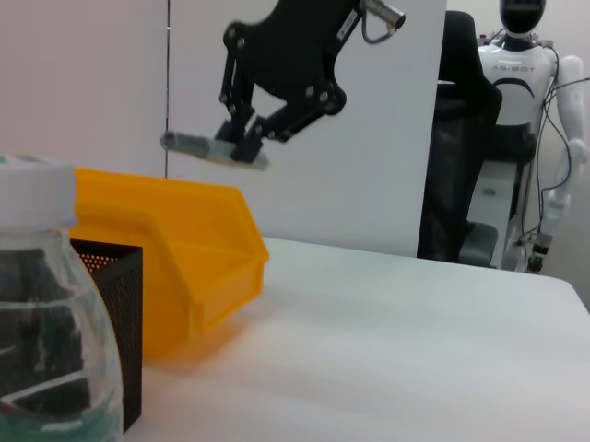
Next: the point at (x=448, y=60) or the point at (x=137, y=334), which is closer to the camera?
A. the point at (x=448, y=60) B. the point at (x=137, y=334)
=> B.
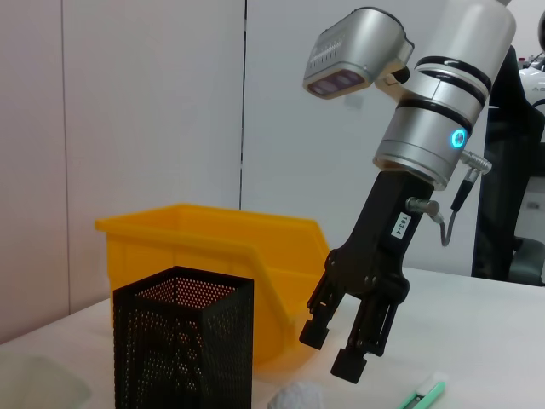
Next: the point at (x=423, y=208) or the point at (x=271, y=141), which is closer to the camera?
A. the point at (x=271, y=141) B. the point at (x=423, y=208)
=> B.
